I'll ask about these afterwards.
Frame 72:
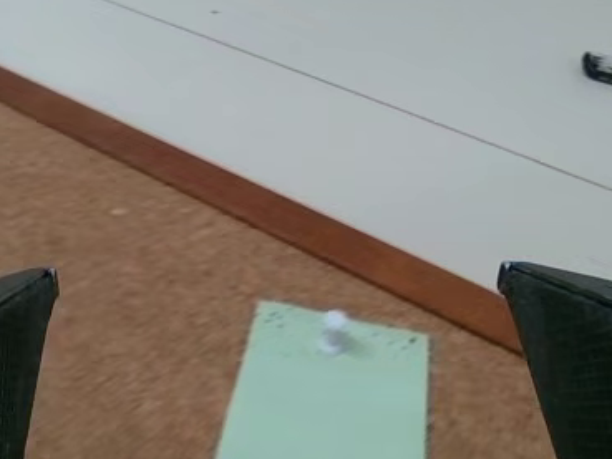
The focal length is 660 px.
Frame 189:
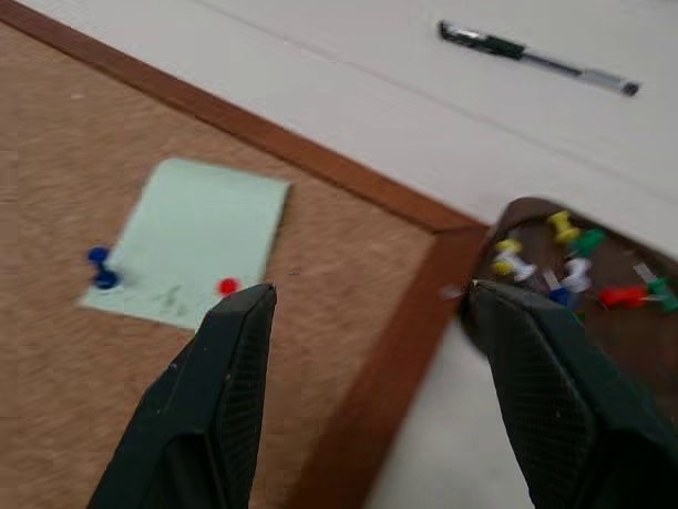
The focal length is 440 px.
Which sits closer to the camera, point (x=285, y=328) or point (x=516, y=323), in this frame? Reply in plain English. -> Point (x=516, y=323) is nearer.
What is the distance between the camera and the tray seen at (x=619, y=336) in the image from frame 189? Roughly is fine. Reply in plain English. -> Approximately 15 cm.
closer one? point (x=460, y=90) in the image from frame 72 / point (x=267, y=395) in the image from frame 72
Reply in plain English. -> That would be point (x=267, y=395) in the image from frame 72.
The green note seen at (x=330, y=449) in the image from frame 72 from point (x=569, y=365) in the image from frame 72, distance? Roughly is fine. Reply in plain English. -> Close to 9 cm.
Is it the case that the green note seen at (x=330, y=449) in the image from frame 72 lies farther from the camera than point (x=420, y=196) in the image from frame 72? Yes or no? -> No.
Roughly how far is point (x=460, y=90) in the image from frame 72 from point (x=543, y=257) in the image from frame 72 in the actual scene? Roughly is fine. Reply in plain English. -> roughly 11 cm
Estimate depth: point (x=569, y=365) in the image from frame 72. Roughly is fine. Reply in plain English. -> Somewhere near 9 cm.
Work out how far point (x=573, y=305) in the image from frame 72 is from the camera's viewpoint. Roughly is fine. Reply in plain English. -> Somewhere near 9 cm.
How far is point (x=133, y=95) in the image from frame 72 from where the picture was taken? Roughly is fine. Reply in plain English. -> Roughly 29 cm from the viewpoint.
